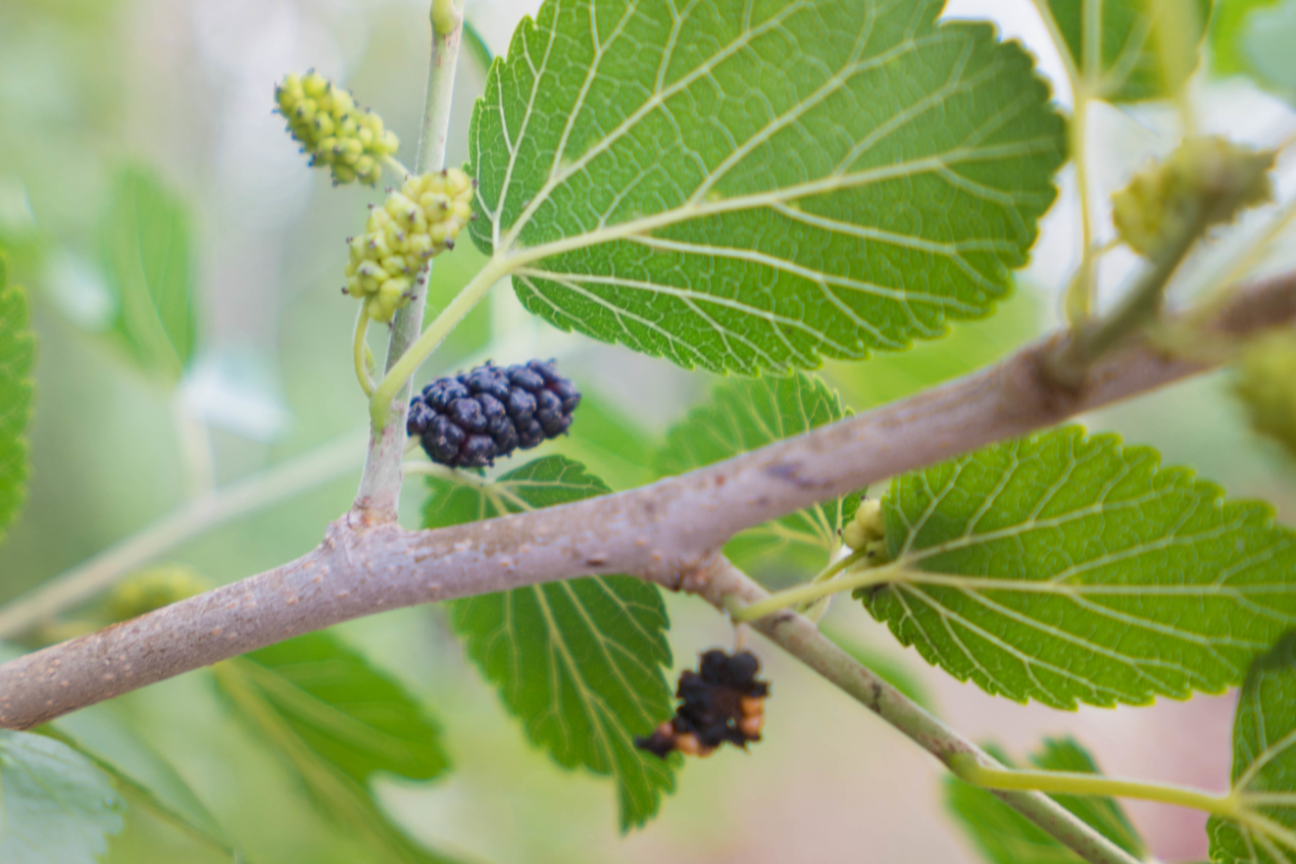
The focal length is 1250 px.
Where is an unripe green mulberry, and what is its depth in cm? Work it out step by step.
Pixel: (1190, 192)
Edge pixels: (1114, 225), (1274, 156)
Span in pixels = sqrt((1274 - 1114)**2 + (225 - 156)**2) = 174 px
True span ~ 1.6 cm
Distance from the camera = focal length * true span / span in pixels = 1250 * 1.6 / 174 = 11.5 cm
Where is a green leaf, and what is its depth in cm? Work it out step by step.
Pixel: (757, 162)
Edge pixels: (472, 150), (1054, 170)
Span in pixels = sqrt((1054 - 472)**2 + (170 - 150)**2) = 582 px
True span ~ 7.0 cm
Distance from the camera = focal length * true span / span in pixels = 1250 * 7.0 / 582 = 15.0 cm
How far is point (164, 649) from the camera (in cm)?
15.8
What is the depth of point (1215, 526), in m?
0.144
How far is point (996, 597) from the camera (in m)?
0.157
